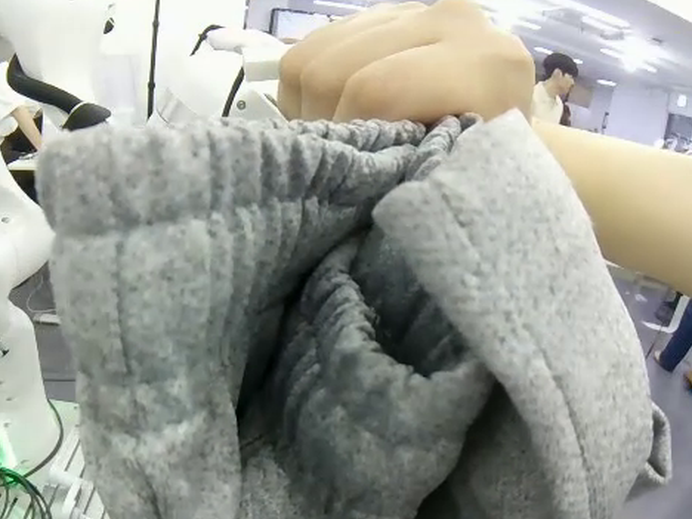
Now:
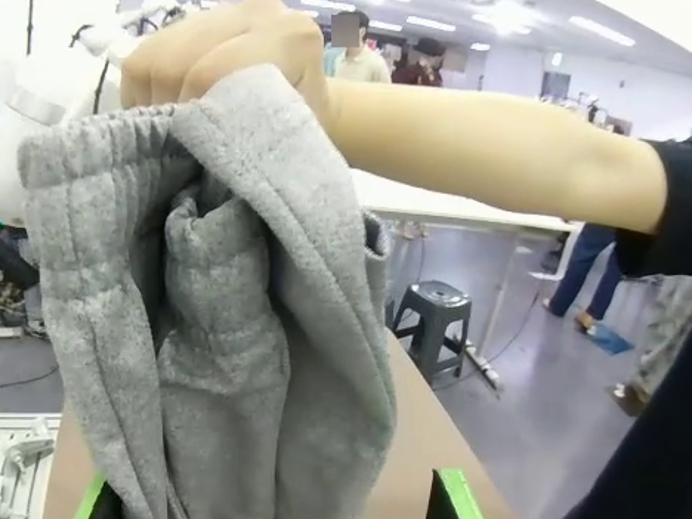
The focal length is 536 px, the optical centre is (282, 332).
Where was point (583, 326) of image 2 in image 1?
[690, 384]
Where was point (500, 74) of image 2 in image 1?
[625, 112]
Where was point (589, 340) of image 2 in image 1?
out of view
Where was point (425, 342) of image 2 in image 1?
hidden
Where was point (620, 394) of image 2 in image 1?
out of view
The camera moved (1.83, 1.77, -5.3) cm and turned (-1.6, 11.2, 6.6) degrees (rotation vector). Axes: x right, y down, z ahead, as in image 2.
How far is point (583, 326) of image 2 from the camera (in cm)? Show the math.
Same point in image 1: (690, 384)
Lens distortion: too large to triangulate
Estimated depth ≈ 313.6 cm
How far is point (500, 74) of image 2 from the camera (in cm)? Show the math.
Same point in image 1: (625, 112)
Lens distortion: too large to triangulate
Estimated depth ≈ 567.2 cm
